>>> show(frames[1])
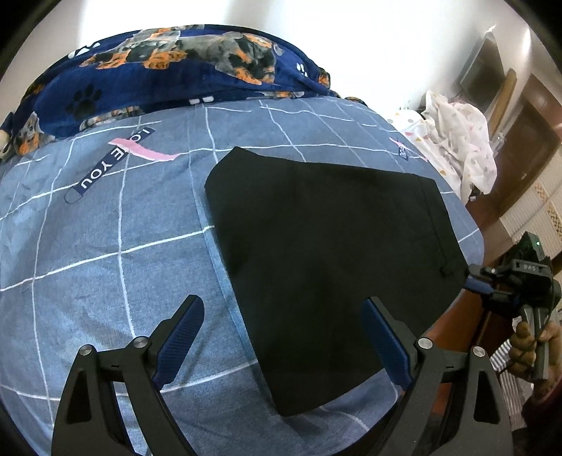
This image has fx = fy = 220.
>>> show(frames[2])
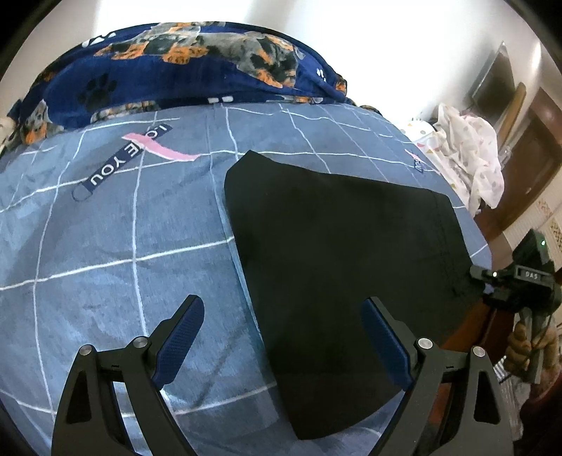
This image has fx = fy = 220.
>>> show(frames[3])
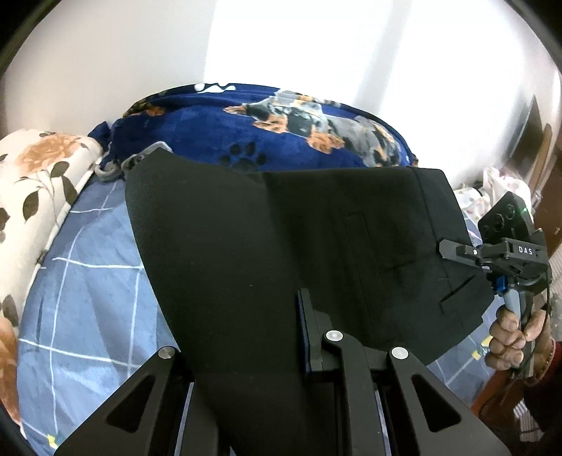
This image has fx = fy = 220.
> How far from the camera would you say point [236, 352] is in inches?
3.4
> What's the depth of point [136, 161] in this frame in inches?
11.9
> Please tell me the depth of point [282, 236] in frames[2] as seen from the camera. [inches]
7.7
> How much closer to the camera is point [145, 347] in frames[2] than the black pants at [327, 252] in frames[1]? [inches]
5.7
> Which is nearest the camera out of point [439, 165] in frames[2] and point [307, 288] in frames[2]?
point [307, 288] in frames[2]
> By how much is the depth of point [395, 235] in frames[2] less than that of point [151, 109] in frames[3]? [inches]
3.8
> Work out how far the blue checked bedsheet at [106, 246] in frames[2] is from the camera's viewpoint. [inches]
5.8
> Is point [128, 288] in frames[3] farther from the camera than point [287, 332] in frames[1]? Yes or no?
yes
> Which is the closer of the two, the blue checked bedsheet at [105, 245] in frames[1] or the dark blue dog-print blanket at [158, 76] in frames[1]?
blue checked bedsheet
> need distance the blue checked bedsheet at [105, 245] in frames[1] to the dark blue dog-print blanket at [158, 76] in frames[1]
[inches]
12.0
